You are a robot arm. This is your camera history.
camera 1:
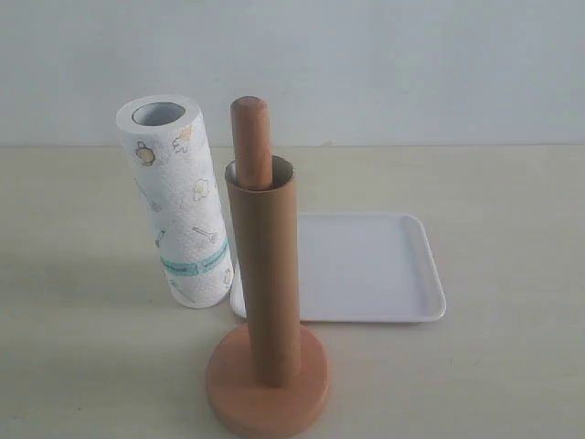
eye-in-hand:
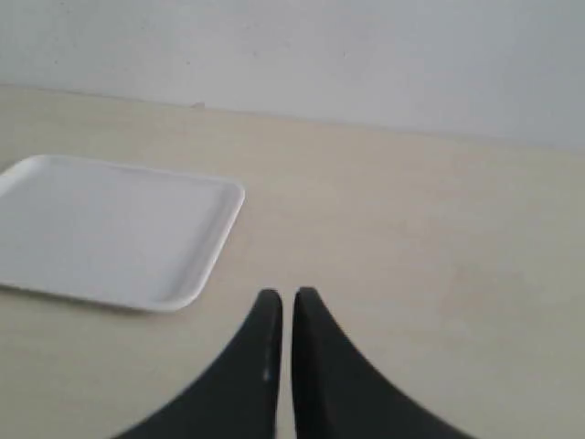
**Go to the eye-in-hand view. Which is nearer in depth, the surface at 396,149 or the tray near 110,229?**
The tray near 110,229

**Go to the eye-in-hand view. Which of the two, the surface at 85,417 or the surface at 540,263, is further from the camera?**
The surface at 540,263

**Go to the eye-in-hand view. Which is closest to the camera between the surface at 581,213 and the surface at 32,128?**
The surface at 581,213

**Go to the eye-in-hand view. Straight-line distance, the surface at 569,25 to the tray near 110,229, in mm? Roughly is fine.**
590 mm

